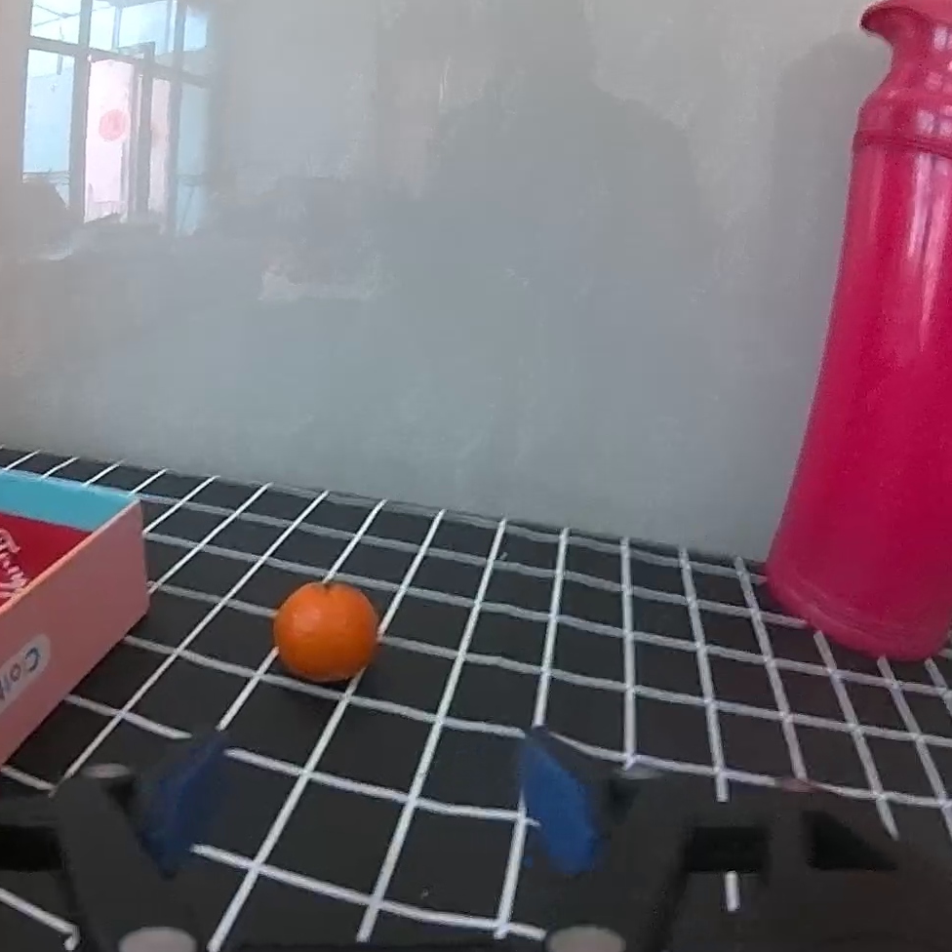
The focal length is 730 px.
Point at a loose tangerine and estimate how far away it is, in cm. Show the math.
Location: (327, 632)
Endpoints: (272, 633), (378, 633)
Apparent size = 378 - 272 = 106 px
True size ≈ 4.3 cm
Distance from the camera = focal length × true size / apparent size = 730 × 4.3 / 106 = 29.6 cm
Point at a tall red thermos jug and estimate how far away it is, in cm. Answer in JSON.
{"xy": [920, 344], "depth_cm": 28.5}
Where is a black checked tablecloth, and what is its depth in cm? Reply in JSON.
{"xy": [588, 686], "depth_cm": 31.3}
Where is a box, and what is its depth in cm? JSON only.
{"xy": [32, 647], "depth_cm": 24.6}
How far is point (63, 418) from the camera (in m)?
0.552
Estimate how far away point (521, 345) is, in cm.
44.4
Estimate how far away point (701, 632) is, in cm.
35.7
